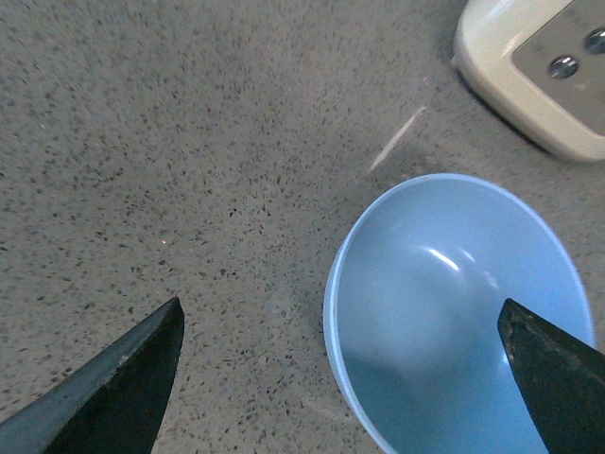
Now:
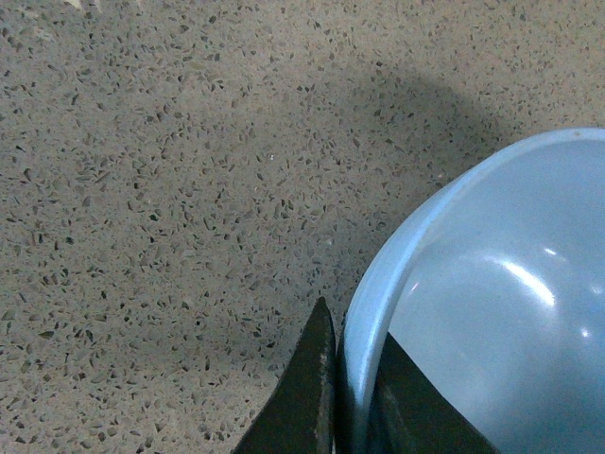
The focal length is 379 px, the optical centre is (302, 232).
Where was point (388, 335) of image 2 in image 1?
on the gripper
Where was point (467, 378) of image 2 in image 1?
out of view
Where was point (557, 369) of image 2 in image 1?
out of view
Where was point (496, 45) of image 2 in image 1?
out of view
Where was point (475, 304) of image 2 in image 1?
out of view
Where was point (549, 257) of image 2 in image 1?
out of view
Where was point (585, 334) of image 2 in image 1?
out of view
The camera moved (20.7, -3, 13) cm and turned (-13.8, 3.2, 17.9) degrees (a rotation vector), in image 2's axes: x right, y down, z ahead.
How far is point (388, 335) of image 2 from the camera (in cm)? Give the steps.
Same point in image 1: it moves with the camera, so can't triangulate
Depth ≈ 7.9 cm
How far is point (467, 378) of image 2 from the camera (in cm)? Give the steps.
Same point in image 1: out of view, so can't triangulate
Depth ≈ 13.4 cm
